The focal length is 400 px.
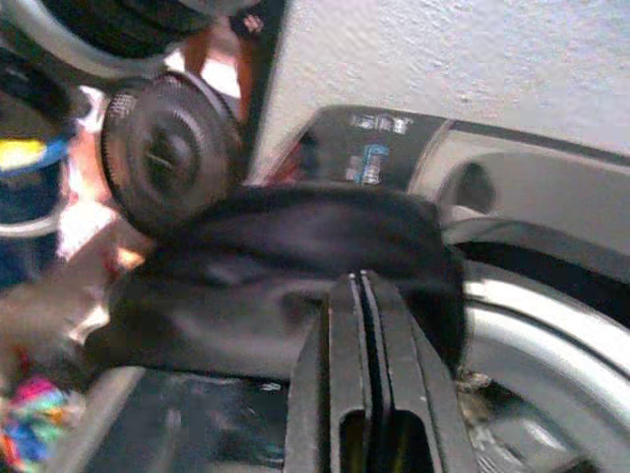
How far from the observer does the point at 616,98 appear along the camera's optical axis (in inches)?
16.11

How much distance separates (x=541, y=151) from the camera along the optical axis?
0.969 feet

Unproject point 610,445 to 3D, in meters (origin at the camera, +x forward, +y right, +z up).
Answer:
(0.344, 0.256, -0.185)

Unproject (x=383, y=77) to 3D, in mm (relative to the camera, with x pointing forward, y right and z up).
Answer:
(510, 87, 200)

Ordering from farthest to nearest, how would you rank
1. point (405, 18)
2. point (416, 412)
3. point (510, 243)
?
point (405, 18), point (510, 243), point (416, 412)

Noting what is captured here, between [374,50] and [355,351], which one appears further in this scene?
[374,50]

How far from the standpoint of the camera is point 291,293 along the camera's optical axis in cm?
12.7

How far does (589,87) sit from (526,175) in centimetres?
20.3

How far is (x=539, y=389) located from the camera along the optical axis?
0.354 meters

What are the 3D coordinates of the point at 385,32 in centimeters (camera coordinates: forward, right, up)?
(48.5, 8.6, 24.6)

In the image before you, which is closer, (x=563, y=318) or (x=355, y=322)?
(x=355, y=322)

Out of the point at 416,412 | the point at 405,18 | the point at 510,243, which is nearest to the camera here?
the point at 416,412

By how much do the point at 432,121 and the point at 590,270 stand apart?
176 mm

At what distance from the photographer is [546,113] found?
43.9cm

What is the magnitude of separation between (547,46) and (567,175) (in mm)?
201

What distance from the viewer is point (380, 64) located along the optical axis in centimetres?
50.5

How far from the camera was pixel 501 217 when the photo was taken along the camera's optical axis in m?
0.305

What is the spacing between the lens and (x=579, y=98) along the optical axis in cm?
41.9

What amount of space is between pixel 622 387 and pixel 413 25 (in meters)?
0.422

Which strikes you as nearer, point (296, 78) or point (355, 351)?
point (355, 351)

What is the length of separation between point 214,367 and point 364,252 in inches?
2.40

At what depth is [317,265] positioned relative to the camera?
0.435 feet
